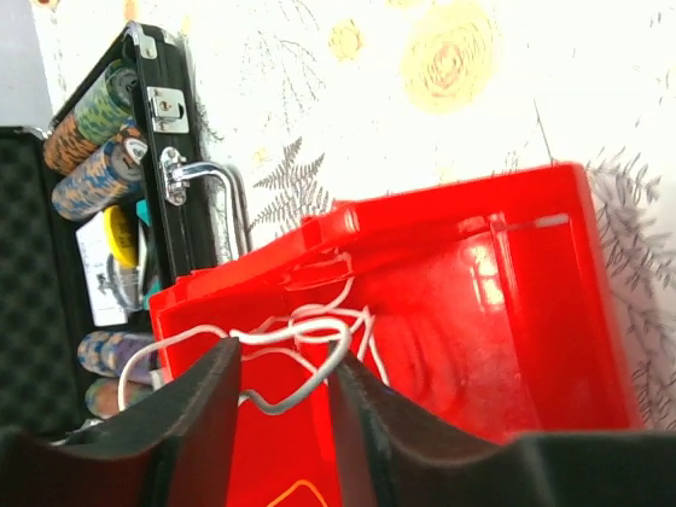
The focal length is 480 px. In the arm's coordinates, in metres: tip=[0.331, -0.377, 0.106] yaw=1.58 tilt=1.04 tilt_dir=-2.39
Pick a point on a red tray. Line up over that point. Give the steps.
Red tray: at (478, 274)
Where the gripper would land: (431, 312)
Gap right in the picture ~ 0.020 m
Gap up in the picture ~ 0.019 m
Picture right, in the arm's axes = (cos(yaw), sin(yaw)) = (cos(1.58), sin(1.58)) = (-0.009, 1.000)
Picture up, in the arm's axes = (-sin(yaw), cos(yaw)) = (-1.000, -0.009)
Move = gap right * picture right + gap up * picture up = 0.020 * (-0.009, 1.000) + 0.019 * (-1.000, -0.009) = (-0.019, 0.020) m
Target = tip + move = (0.331, -0.377) + (-0.019, 0.020) = (0.312, -0.357) m
Length of the move = sqrt((-0.019)**2 + 0.020**2) = 0.028 m
Lined up to begin with (within 0.02 m)? 0.028 >= 0.02, so no
